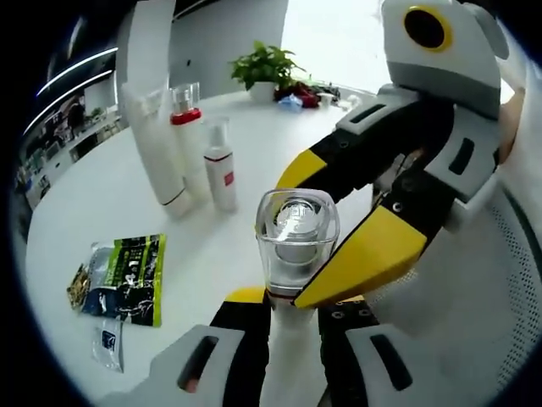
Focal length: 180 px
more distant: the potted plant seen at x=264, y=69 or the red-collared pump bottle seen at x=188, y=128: The potted plant.
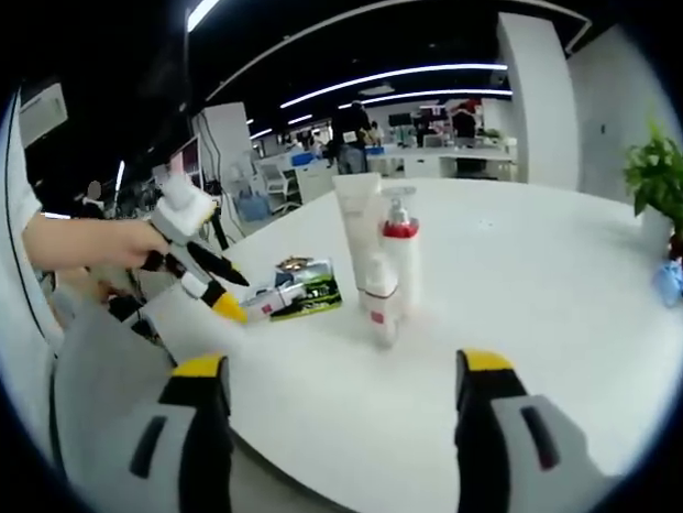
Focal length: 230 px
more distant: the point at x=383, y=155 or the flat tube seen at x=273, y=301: The point at x=383, y=155.
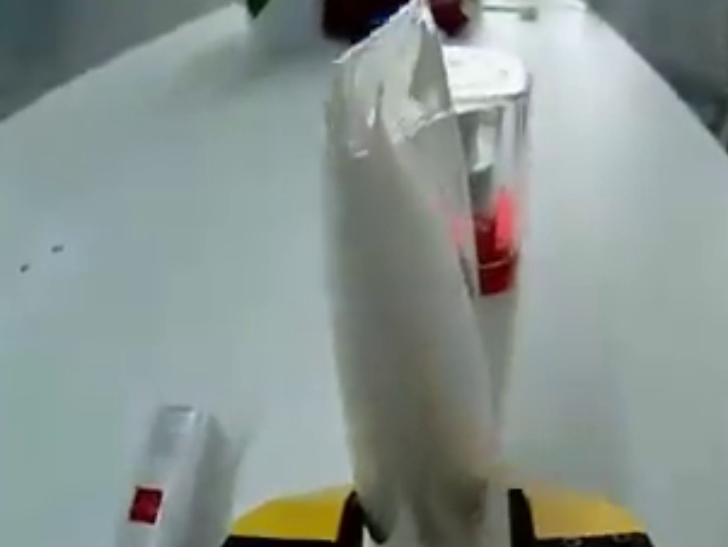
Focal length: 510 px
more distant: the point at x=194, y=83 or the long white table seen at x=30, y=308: The point at x=194, y=83.
